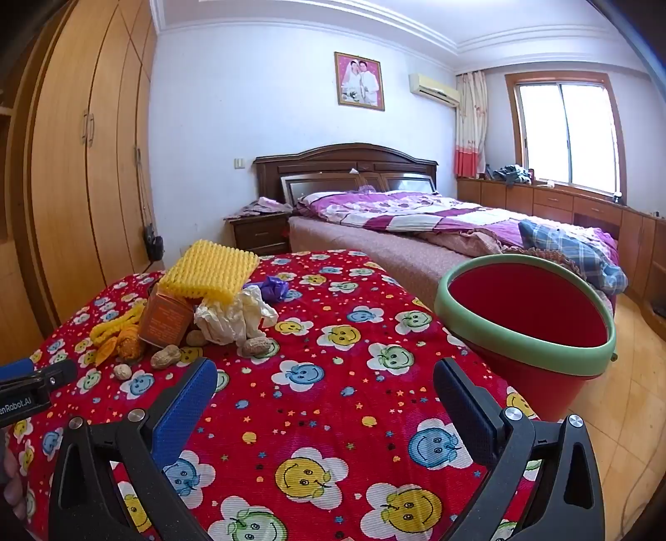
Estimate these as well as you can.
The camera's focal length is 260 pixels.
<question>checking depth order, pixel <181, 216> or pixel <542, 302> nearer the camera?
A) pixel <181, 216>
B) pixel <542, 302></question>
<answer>B</answer>
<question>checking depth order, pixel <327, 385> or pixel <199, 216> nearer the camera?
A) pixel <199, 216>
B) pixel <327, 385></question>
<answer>B</answer>
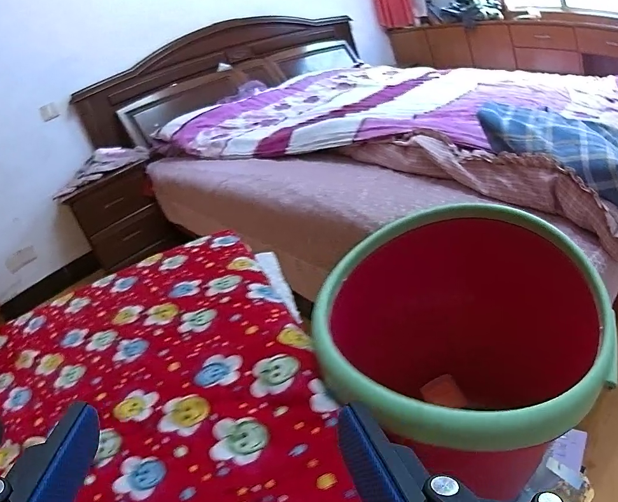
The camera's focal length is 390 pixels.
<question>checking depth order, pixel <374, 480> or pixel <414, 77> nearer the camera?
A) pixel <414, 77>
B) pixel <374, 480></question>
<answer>B</answer>
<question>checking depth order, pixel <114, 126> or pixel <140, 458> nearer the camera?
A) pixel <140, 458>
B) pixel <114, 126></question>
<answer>A</answer>
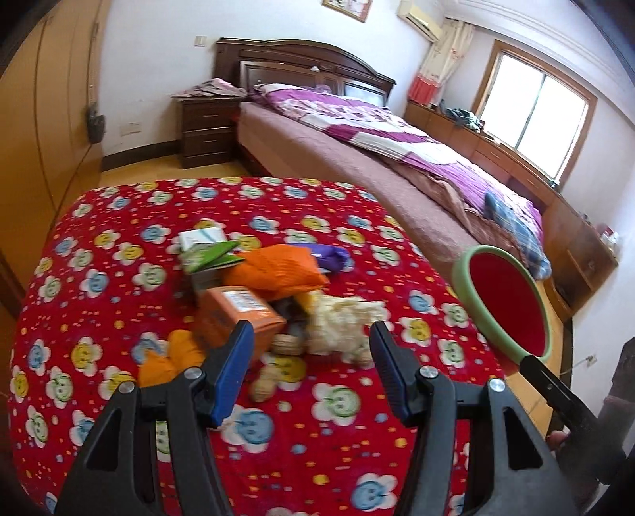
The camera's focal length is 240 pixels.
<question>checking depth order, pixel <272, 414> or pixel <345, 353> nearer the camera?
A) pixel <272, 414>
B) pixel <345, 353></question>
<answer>A</answer>
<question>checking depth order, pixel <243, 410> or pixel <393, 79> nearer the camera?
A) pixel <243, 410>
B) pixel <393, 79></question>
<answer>A</answer>
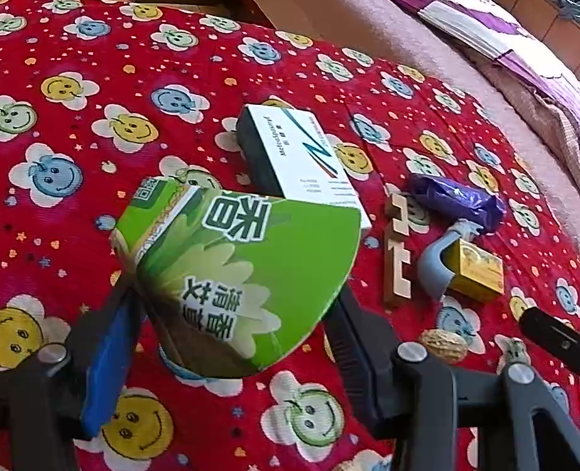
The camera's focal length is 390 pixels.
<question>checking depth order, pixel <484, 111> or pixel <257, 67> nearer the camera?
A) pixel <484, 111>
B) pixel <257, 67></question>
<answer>B</answer>
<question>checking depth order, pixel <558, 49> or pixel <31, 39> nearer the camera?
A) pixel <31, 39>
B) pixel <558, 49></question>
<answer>A</answer>
